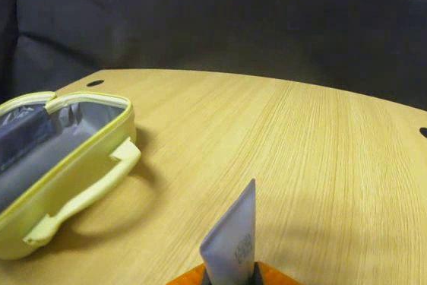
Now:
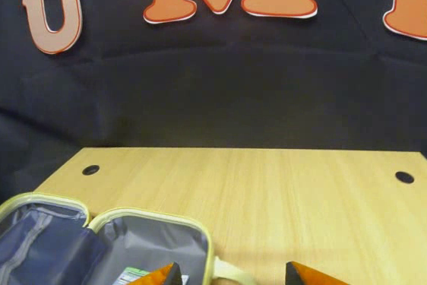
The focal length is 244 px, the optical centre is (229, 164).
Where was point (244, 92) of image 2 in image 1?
[244, 12]
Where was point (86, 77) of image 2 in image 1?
[105, 5]
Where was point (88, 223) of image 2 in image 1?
[46, 106]
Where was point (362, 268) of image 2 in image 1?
[323, 216]
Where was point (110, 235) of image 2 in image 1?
[63, 121]
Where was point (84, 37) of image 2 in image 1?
out of view
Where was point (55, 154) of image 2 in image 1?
[74, 75]
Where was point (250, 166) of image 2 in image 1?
[242, 89]
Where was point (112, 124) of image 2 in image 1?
[125, 47]
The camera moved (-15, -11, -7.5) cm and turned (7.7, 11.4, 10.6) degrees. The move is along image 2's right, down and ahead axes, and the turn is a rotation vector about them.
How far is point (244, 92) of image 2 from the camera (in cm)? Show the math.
In image 1: (244, 12)
Lens distortion: too large to triangulate
Depth ≈ 52.9 cm
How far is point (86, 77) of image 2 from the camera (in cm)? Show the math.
In image 1: (105, 5)
Lens distortion: too large to triangulate
Depth ≈ 52.8 cm
